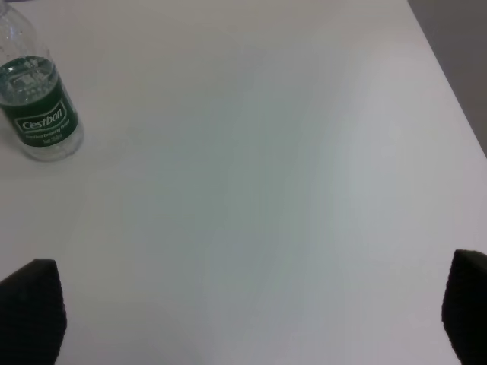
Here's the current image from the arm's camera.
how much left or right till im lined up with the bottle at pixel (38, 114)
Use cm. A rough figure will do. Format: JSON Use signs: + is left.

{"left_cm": 12}

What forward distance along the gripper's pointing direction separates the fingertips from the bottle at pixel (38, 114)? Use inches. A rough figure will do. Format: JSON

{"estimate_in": 7}

